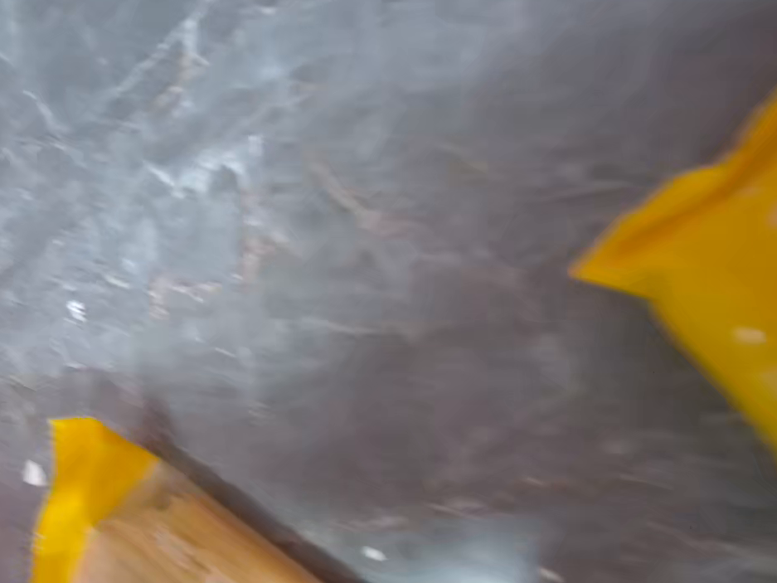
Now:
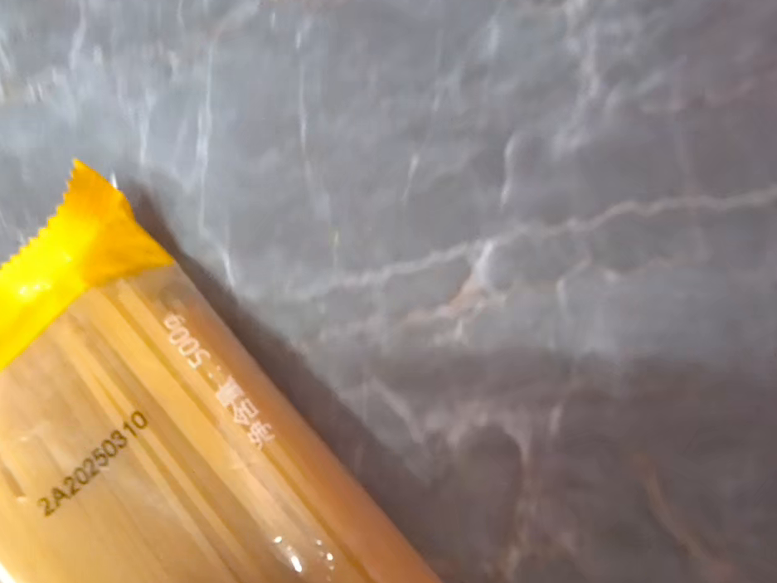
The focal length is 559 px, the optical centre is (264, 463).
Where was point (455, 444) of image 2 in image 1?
[201, 192]
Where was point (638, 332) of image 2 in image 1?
[291, 53]
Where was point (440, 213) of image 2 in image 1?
[158, 12]
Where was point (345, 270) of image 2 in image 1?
[113, 86]
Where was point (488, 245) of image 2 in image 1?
[190, 24]
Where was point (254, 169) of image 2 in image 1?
[45, 30]
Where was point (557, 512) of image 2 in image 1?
[269, 218]
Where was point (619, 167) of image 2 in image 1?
out of view
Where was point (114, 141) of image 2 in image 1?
out of view
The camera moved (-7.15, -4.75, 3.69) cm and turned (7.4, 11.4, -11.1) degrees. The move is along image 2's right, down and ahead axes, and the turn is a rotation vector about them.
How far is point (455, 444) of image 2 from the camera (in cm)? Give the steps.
Same point in image 1: (201, 192)
Lens distortion: small, but non-square pixels can throw off triangulation
Depth ≈ 11.0 cm
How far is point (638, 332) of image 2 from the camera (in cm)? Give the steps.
Same point in image 1: (291, 53)
Lens distortion: small, but non-square pixels can throw off triangulation
Depth ≈ 9.9 cm
